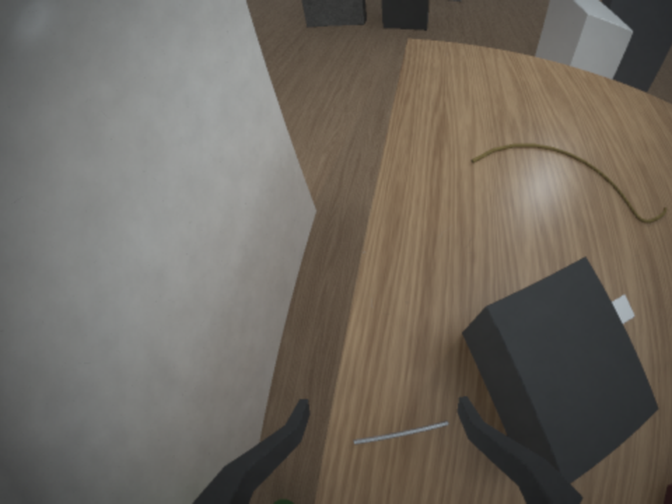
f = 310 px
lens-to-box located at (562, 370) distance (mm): 153
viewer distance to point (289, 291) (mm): 1019
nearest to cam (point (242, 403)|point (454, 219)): point (454, 219)
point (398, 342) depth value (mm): 261
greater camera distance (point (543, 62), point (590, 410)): point (543, 62)
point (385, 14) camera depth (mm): 1791
